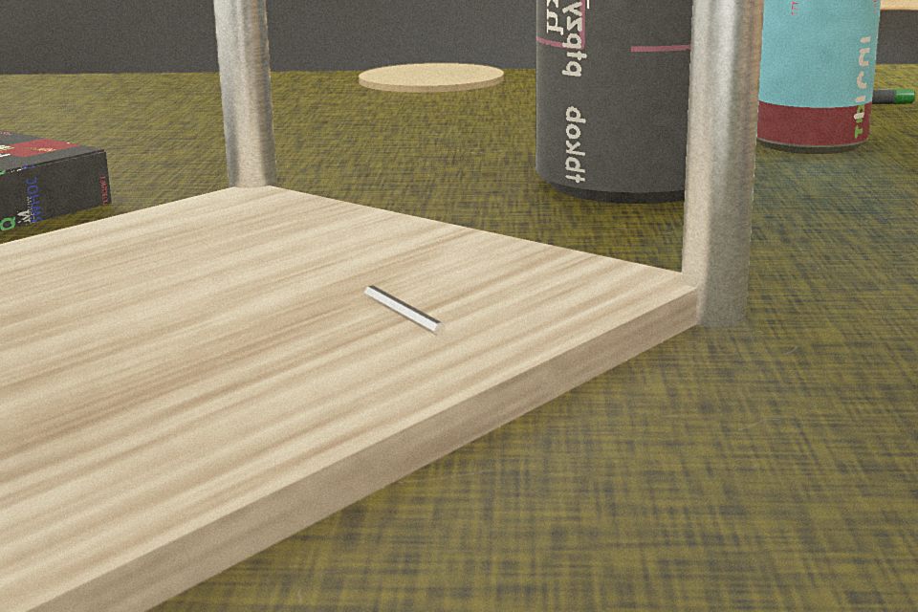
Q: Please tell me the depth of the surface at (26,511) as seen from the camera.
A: 24.1cm.
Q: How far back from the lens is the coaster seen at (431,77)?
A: 78.6cm.
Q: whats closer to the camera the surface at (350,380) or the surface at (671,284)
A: The surface at (350,380).
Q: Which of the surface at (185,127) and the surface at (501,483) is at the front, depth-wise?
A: The surface at (501,483).
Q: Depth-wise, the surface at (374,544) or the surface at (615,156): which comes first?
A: The surface at (374,544).
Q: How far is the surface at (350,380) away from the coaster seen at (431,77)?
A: 51.2cm.
